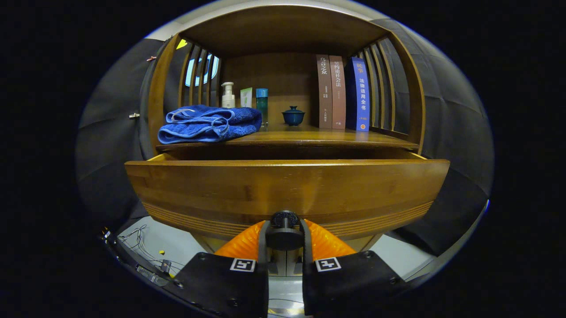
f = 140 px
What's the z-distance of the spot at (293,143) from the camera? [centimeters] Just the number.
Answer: 19.7
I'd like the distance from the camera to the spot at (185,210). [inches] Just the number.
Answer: 5.7
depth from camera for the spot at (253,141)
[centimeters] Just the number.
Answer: 19.7
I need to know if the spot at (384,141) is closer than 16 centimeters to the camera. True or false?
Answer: False.
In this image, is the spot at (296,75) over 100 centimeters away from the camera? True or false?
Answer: False.
